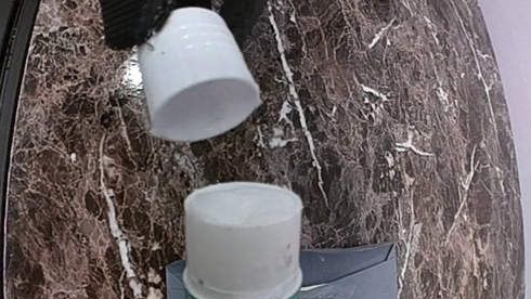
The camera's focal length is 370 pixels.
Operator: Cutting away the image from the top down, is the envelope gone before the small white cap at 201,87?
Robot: no
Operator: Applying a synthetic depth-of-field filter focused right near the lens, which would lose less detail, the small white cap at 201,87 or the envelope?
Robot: the small white cap
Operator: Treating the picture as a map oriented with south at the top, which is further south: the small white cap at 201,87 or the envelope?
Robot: the small white cap
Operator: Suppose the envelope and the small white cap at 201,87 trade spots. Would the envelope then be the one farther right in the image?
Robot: no
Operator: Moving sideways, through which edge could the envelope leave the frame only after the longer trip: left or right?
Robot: left
